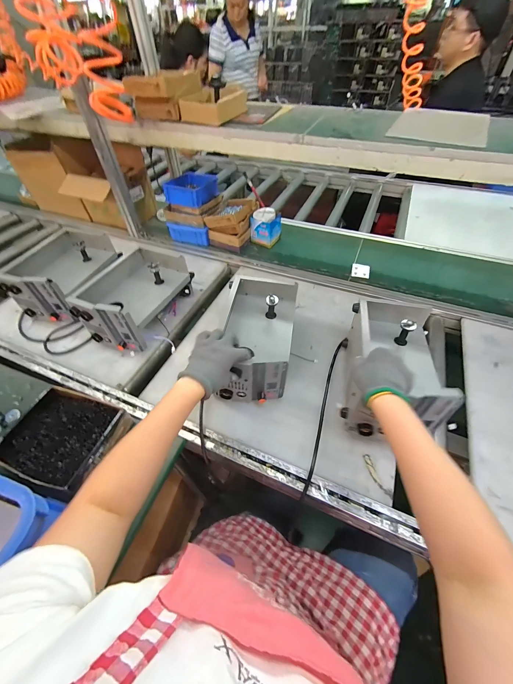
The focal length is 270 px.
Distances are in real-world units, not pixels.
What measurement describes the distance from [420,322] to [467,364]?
196mm

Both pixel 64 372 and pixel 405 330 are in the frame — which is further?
pixel 64 372

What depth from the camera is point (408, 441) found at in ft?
1.126

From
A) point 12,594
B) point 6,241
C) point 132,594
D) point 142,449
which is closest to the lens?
point 12,594

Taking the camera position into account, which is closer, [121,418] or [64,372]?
[121,418]

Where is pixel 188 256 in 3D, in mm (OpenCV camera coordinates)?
(-280, -353, 1122)

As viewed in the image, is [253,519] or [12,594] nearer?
[12,594]

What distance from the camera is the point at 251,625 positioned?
0.237 m

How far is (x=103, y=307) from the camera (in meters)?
0.645

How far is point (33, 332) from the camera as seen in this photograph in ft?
2.649

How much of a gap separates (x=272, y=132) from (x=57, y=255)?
0.746m

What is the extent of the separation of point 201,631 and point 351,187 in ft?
5.591

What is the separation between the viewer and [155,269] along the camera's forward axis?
767mm

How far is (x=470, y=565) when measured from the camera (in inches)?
9.82

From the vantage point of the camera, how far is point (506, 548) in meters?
0.247

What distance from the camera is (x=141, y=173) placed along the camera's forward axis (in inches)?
43.72

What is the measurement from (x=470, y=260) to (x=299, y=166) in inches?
43.55

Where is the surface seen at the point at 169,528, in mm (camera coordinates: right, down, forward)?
(-277, 595, 866)

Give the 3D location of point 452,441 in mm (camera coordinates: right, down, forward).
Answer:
(442, 224, 613)

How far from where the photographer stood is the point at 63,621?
0.185 metres

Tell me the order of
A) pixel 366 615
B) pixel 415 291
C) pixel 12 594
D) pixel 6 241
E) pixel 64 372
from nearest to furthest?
pixel 12 594, pixel 366 615, pixel 64 372, pixel 415 291, pixel 6 241

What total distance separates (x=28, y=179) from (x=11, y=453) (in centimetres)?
133.9

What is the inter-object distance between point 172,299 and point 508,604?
835 mm
